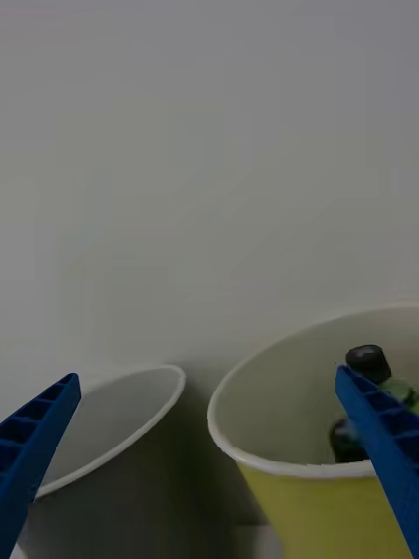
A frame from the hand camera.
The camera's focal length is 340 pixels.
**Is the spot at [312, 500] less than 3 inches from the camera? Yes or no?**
No.

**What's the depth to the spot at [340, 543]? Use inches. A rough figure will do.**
About 7 inches.

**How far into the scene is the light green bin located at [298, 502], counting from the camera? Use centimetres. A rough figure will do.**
It's 17 centimetres away.

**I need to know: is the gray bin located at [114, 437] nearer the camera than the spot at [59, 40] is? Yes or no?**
No.

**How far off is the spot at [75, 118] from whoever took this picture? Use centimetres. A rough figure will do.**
36 centimetres, roughly.

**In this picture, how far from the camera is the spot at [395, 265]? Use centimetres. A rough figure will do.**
About 29 centimetres.

